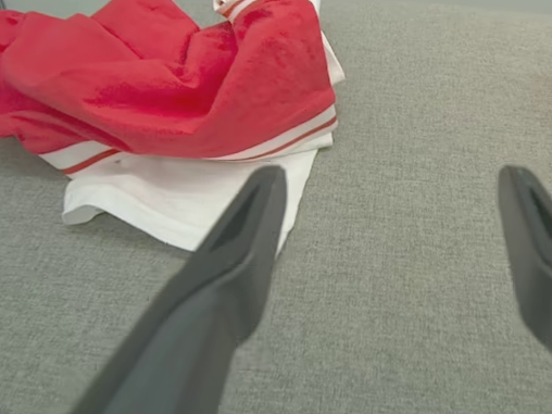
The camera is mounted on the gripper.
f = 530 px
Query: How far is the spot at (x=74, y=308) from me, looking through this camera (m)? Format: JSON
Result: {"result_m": 0.239}
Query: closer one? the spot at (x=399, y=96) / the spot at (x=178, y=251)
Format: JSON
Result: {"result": "spot at (x=178, y=251)"}
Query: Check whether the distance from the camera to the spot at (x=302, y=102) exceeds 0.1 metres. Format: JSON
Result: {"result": true}
